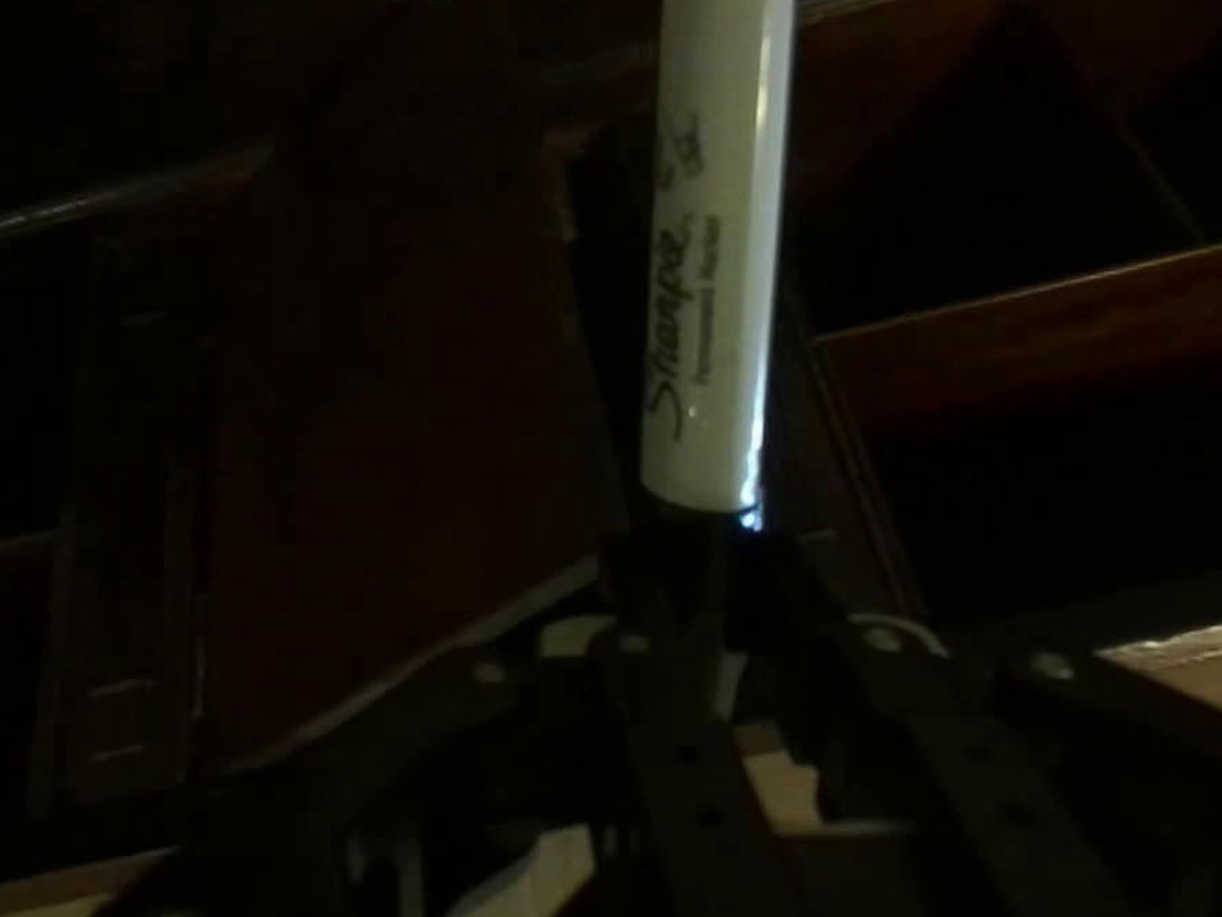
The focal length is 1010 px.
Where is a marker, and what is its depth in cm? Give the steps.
Pixel: (719, 246)
Edges: (651, 236), (778, 243)
Apparent size = √((778 − 651)² + (243 − 236)²) = 127 px
Physical size ≈ 1.8 cm
Distance = focal length × physical size ÷ apparent size = 1010 × 1.8 ÷ 127 = 14.3 cm
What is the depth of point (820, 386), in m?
0.314
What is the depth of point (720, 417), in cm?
15.1
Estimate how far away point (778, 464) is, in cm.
30.3
